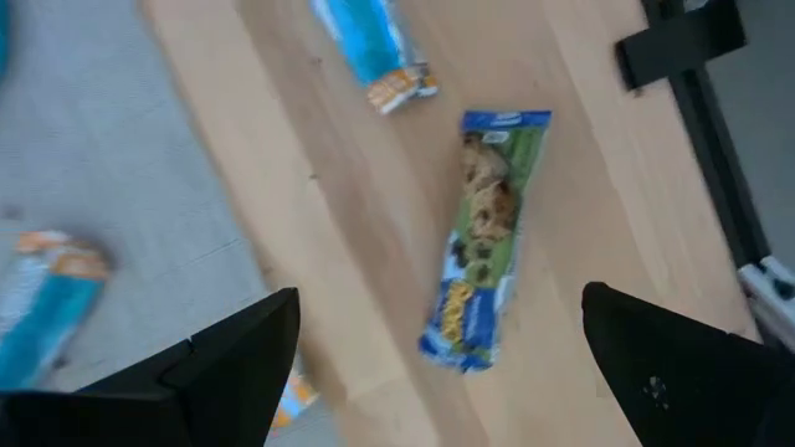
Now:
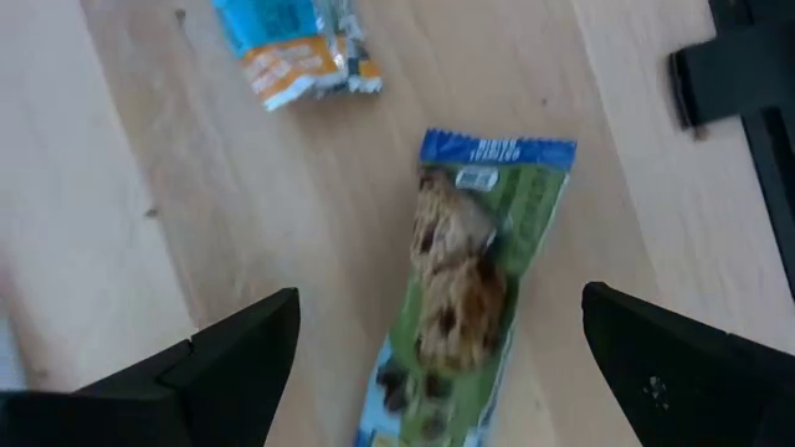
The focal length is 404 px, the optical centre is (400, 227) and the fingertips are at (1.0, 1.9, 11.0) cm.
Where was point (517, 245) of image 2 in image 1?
[520, 171]
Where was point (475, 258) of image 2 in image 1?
[497, 181]
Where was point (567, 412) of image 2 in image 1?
[563, 273]
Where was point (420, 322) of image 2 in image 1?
[470, 218]
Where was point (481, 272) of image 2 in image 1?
[502, 188]
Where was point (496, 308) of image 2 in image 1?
[511, 206]
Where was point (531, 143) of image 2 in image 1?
[526, 113]
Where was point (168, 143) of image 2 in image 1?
[318, 137]
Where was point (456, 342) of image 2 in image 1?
[491, 226]
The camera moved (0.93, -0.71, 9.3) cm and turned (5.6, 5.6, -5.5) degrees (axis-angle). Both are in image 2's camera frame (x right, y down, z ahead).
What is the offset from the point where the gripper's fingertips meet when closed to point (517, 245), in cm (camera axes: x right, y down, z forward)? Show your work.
In image 1: (520, 171)
Lens distortion: small
Corrected for the turn = (520, 171) rotated by (-5.6, -5.6, 5.5) degrees = (480, 221)
Parallax in x = 480 - 517 = -37 px
Pixels from centre = 480 - 400 = 80 px
Depth = (focal length * move right - pixels from centre * move ahead) / parallax = (404 * 0.93 - 80 * 9.3) / (-37) = (375.72 - 744) / (-37) = -368.28 / (-37) = 10.0 cm
Right of the camera = (x - centre x) * depth / focal length = (517 - 400) * 10.0 / 404 = 2.9 cm
Down from the camera = (y - centre y) * depth / focal length = (245 - 227) * 10.0 / 404 = 0.4 cm
Offset = (right, down, depth) - fingertips = (2.9, 0.4, 10.0) - (1.0, 1.9, 11.0) = (1.9, -1.5, -1.0) cm
Would the fingertips close on that exact spot? maybe
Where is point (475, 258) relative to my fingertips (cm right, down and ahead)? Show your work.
In image 1: (497, 181)
Lens distortion: small
Corrected for the turn = (497, 181) rotated by (-5.6, -5.6, 5.5) degrees = (458, 229)
Parallax in y = 229 - 258 = -29 px
Pixels from centre = 229 - 227 = 2 px
Depth = (focal length * move down - pixels from centre * move ahead) / parallax = (404 * (-0.71) - 2 * 9.3) / (-29) = (-286.84 - 18.6) / (-29) = -305.44 / (-29) = 10.5 cm
Right of the camera = (x - centre x) * depth / focal length = (475 - 400) * 10.5 / 404 = 1.9 cm
Down from the camera = (y - centre y) * depth / focal length = (258 - 227) * 10.5 / 404 = 0.8 cm
Offset = (right, down, depth) - fingertips = (1.9, 0.8, 10.5) - (1.0, 1.9, 11.0) = (0.9, -1.1, -0.5) cm
Would the fingertips close on that exact spot? maybe
